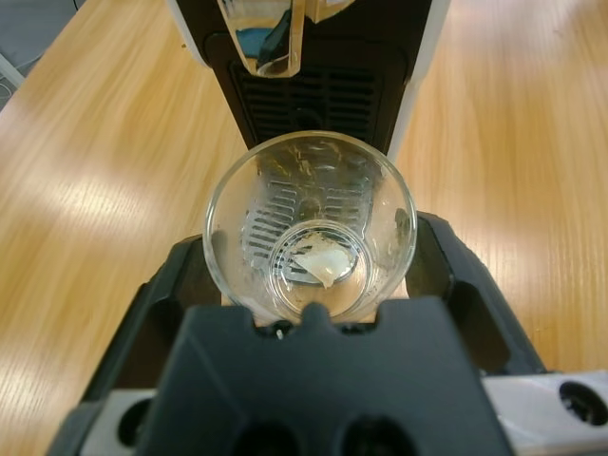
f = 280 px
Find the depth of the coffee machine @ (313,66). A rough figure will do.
It's 12 centimeters away.
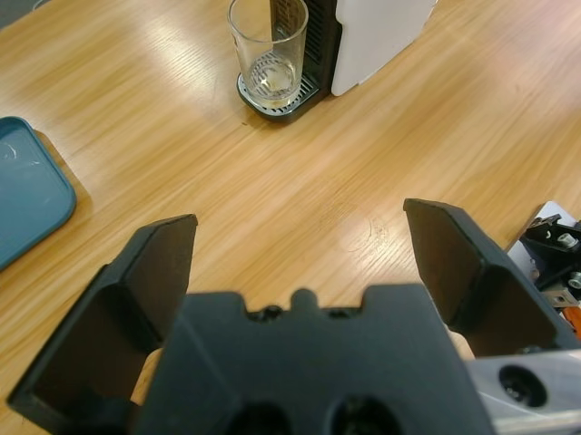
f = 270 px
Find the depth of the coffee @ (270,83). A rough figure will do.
It's 28 centimeters away.
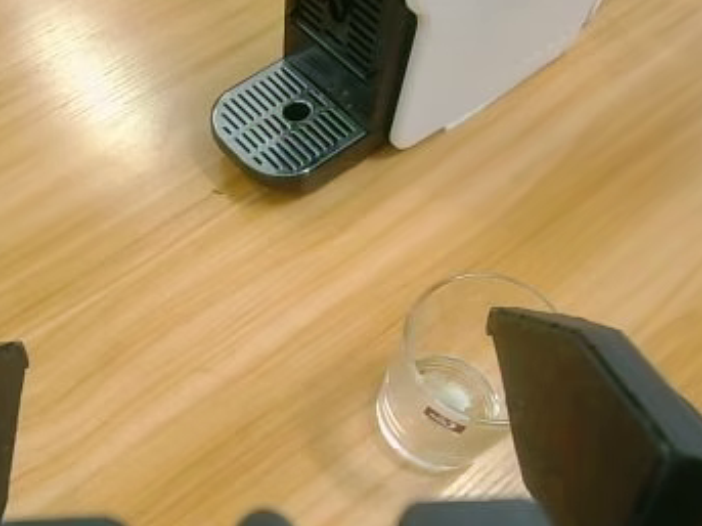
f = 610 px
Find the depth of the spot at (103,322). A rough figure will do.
It's 34 centimeters away.
